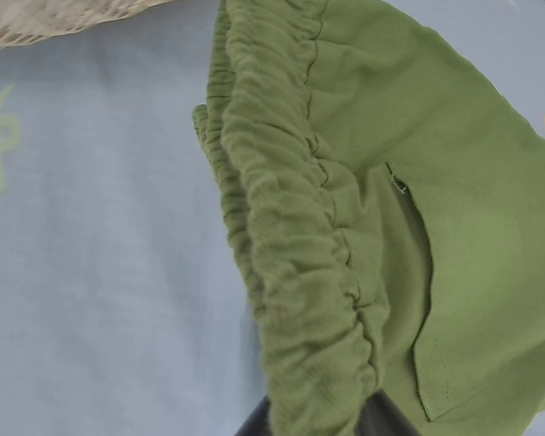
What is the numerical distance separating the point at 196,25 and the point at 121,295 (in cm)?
14.3

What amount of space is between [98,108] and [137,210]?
54 millimetres

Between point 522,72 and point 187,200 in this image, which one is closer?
point 187,200

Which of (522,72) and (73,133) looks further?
(522,72)

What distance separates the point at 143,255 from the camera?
0.124 metres

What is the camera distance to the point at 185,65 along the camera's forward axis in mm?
141

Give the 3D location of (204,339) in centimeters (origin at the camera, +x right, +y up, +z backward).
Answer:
(-3.2, -5.4, -12.4)

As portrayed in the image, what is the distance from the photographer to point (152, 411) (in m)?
0.112

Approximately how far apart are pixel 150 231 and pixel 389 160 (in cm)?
12.8

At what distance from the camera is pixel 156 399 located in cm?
11.4

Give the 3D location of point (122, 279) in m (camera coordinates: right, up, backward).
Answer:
(-0.066, -0.026, -0.120)

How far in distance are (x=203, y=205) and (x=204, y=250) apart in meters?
0.020

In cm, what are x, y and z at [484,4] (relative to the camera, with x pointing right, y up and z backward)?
(26.2, 28.8, -25.8)

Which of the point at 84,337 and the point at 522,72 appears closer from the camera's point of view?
the point at 84,337

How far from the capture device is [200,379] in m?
0.120

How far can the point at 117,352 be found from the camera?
0.114 m

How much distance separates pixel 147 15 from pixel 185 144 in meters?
0.082

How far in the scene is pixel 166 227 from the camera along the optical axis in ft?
0.420

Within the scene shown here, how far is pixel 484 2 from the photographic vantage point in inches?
10.28

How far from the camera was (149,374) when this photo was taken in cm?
11.6
